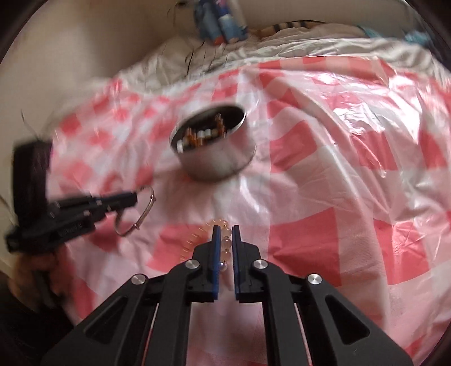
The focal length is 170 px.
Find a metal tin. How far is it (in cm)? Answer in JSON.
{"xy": [213, 162], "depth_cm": 17.8}
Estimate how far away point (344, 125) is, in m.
0.157
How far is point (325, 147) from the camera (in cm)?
13.0
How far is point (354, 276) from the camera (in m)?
0.067
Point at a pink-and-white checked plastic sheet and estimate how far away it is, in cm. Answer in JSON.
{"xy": [342, 193], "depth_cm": 9.8}
